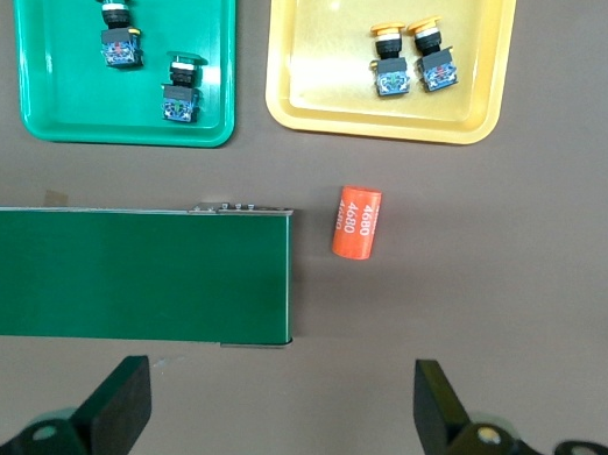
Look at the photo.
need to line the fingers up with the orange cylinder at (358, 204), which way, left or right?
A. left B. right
B
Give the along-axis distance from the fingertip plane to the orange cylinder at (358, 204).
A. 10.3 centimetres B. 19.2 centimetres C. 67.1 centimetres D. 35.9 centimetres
D
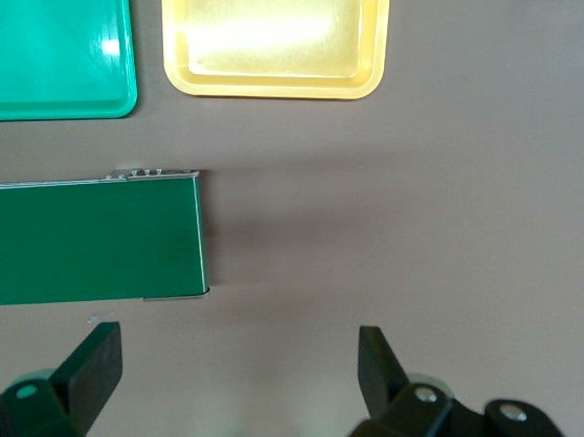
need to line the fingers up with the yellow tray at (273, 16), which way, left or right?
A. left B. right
B
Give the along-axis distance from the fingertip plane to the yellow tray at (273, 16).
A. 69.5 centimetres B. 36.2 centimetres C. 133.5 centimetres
B
